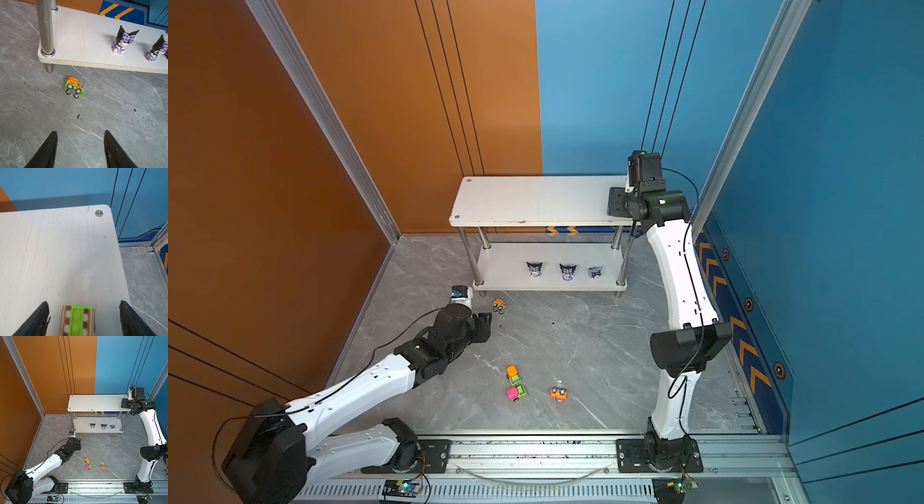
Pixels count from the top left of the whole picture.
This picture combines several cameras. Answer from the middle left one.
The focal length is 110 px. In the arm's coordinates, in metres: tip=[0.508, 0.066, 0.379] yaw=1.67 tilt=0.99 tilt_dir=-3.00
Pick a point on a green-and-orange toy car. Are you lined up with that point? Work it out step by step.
Green-and-orange toy car: pixel (76, 323)
Spot straight below the gripper: (82, 306)
Offset right in the image ≈ -0.003 m
Offset up in the image ≈ -0.011 m
Image right, in the arm's axes = (cos(yaw), sin(yaw)) = (cos(1.67), sin(1.67)) = (-0.099, 0.995)
Image up, in the arm's axes = (-sin(yaw), cos(yaw)) = (-0.995, -0.099)
Move = offset right × image right + offset up × image up = -0.003 × (-0.099, 0.995) + (-0.011) × (-0.995, -0.099) = (0.011, -0.002) m
Goal = tip + move = (0.508, 0.066) + (0.011, -0.002) = (0.519, 0.064) m
Distance to move = √(0.011² + (-0.002)²) = 0.011 m
Lined up (within 0.02 m)? 0.011 < 0.02, so yes
